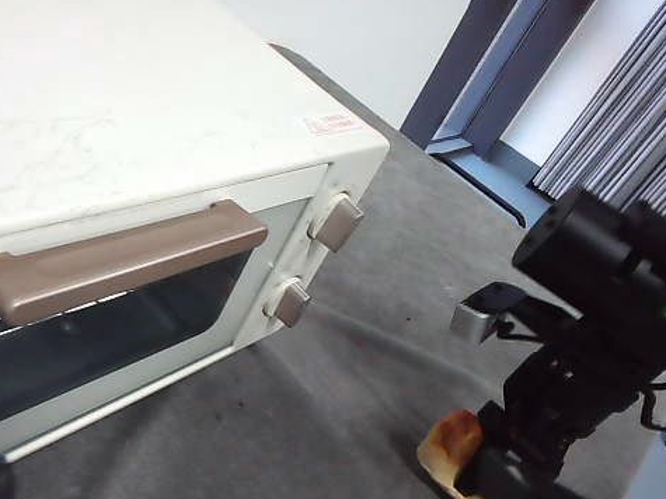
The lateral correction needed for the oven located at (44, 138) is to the left.
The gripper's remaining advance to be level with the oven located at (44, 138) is 0.16 m.
